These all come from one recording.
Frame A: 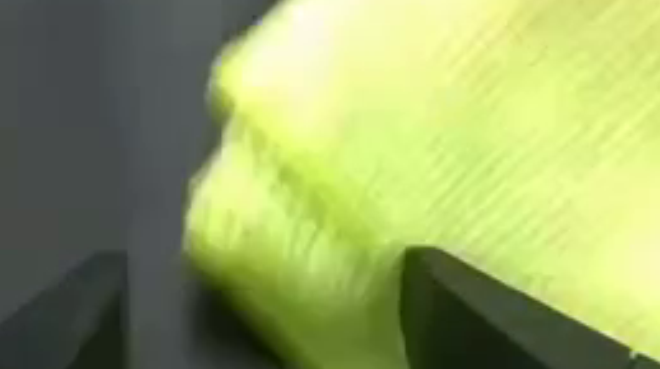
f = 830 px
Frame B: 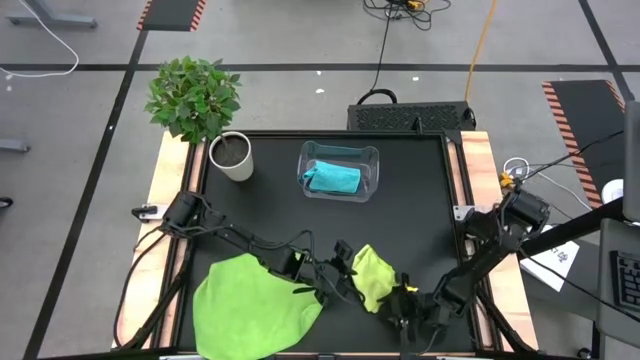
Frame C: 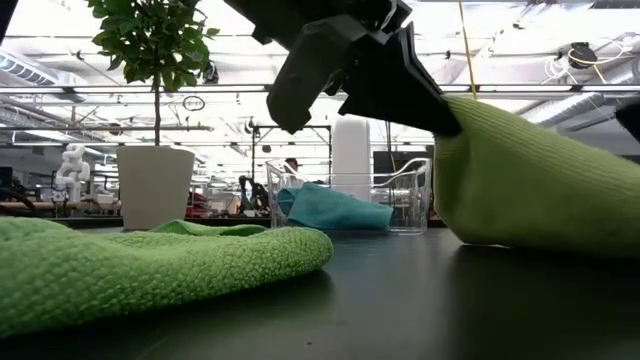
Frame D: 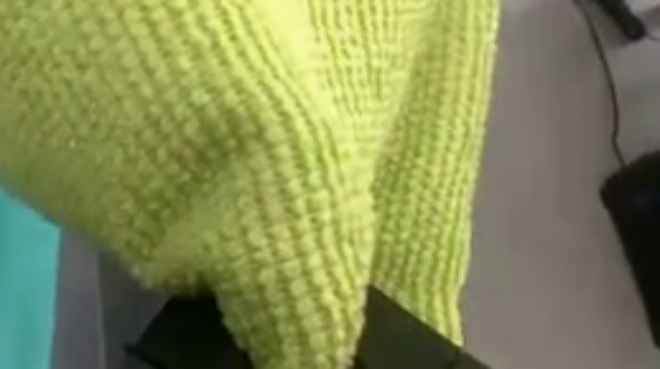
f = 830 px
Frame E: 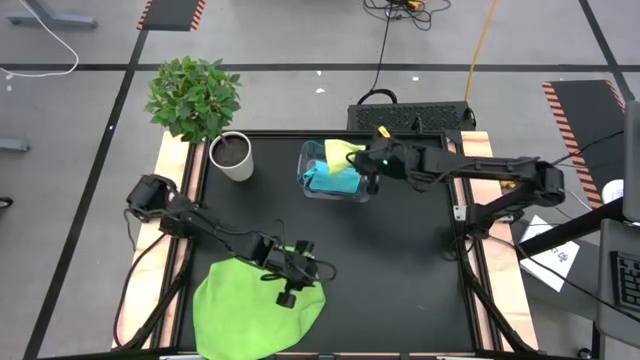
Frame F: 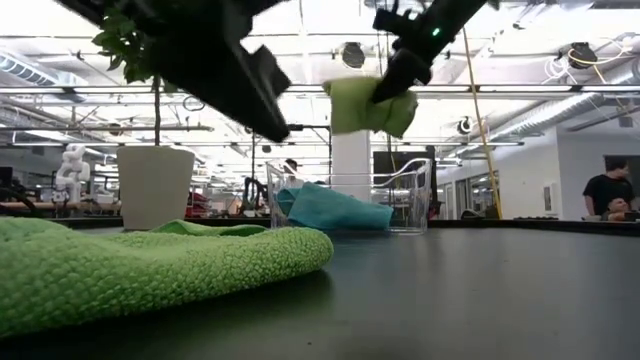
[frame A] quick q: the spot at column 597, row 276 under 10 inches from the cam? yes
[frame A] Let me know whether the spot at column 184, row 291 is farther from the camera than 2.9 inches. yes
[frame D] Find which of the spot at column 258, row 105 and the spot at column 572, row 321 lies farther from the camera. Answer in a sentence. Of the spot at column 258, row 105 and the spot at column 572, row 321, the more distant from the viewpoint is the spot at column 572, row 321.
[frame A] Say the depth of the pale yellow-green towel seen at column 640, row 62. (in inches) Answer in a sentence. From the lens, the pale yellow-green towel seen at column 640, row 62 is about 5.0 inches away.
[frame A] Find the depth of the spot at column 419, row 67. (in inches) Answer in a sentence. The spot at column 419, row 67 is at a depth of 4.8 inches.
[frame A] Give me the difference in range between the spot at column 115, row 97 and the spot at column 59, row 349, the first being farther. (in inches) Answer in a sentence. From the viewpoint, the spot at column 115, row 97 is farther than the spot at column 59, row 349 by approximately 3.3 inches.
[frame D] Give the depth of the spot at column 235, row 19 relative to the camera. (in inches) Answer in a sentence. Measured from the camera, the spot at column 235, row 19 is 3.3 inches away.
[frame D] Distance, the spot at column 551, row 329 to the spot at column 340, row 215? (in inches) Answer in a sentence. Taking depth into account, the spot at column 551, row 329 and the spot at column 340, row 215 are 81.9 inches apart.
